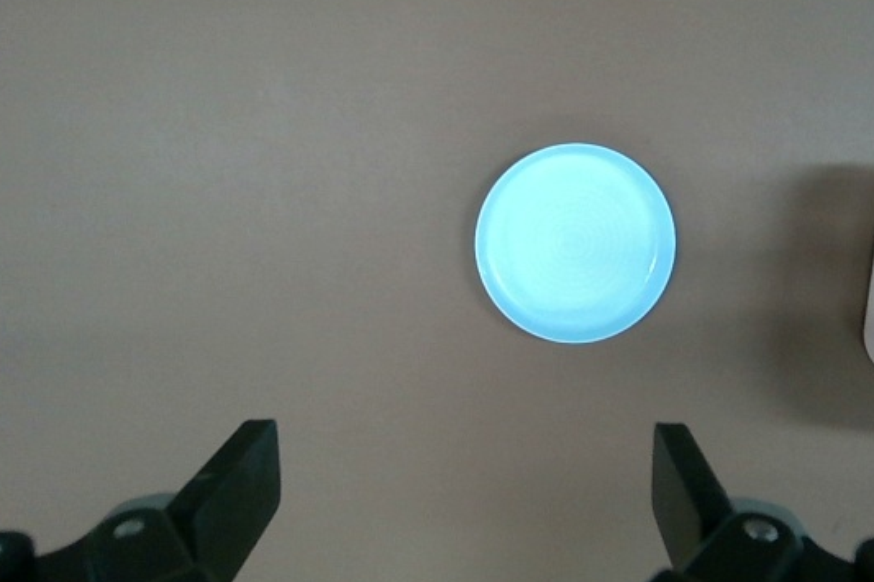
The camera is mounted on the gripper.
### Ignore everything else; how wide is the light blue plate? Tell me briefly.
Measured across, the light blue plate comes to 18.6 centimeters.

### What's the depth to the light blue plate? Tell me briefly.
The light blue plate lies at roughly 60.4 centimeters from the camera.

